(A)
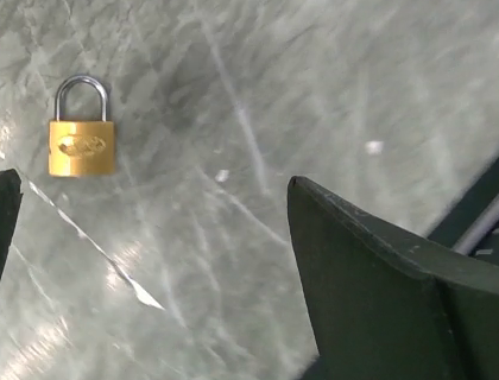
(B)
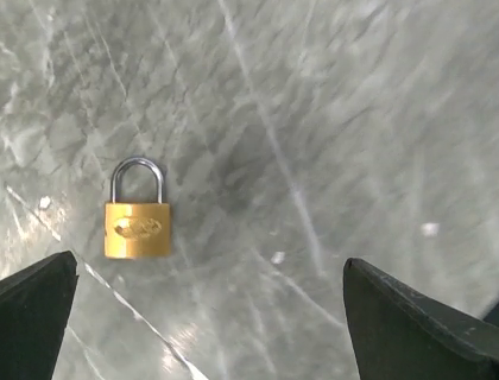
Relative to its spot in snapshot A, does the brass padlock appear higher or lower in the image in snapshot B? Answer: Lower
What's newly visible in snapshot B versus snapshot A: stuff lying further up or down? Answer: Up
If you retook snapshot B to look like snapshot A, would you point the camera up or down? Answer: Down
